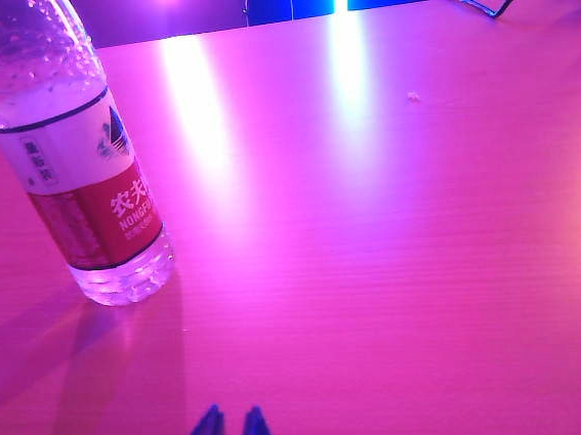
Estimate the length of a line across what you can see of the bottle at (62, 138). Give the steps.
Real span: about 5.8 cm
Edges: (12, 166), (116, 110)
Apparent span = sqrt((116 - 12)^2 + (166 - 110)^2) = 118 px
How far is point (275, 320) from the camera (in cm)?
27.1
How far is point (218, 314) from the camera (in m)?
0.282
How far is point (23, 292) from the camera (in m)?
0.330
